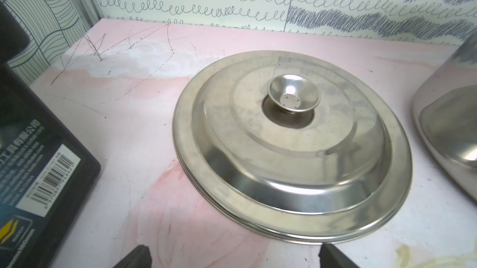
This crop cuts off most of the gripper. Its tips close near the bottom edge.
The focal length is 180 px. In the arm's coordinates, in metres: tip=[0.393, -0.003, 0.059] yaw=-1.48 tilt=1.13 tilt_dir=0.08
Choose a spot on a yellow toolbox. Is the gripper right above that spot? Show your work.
Yellow toolbox: at (26, 178)
Spot straight below the gripper: (233, 266)
Offset right in the picture ~ -0.119 m
Offset up in the picture ~ 0.033 m
Picture right, in the arm's axes = (cos(yaw), sin(yaw)) = (cos(-1.48), sin(-1.48)) = (0.091, -0.996)
Picture up, in the arm's axes = (-sin(yaw), cos(yaw)) = (0.996, 0.091)
Move = offset right * picture right + offset up * picture up = -0.119 * (0.091, -0.996) + 0.033 * (0.996, 0.091) = (0.022, 0.122) m
Goal = tip + move = (0.393, -0.003) + (0.022, 0.122) = (0.415, 0.119) m
Distance to move = sqrt(0.022**2 + 0.122**2) = 0.124 m
Lined up (within 0.02 m)? 0.124 >= 0.02, so no
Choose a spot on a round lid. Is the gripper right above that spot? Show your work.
Round lid: at (291, 145)
Spot straight below the gripper: (233, 266)
Offset right in the picture ~ 0.056 m
Offset up in the picture ~ 0.092 m
Picture right, in the arm's axes = (cos(yaw), sin(yaw)) = (cos(-1.48), sin(-1.48)) = (0.091, -0.996)
Picture up, in the arm's axes = (-sin(yaw), cos(yaw)) = (0.996, 0.091)
Move = offset right * picture right + offset up * picture up = 0.056 * (0.091, -0.996) + 0.092 * (0.996, 0.091) = (0.097, -0.047) m
Goal = tip + move = (0.393, -0.003) + (0.097, -0.047) = (0.490, -0.050) m
Distance to move = sqrt(0.097**2 + (-0.047)**2) = 0.108 m
Lined up (within 0.02 m)? 0.108 >= 0.02, so no
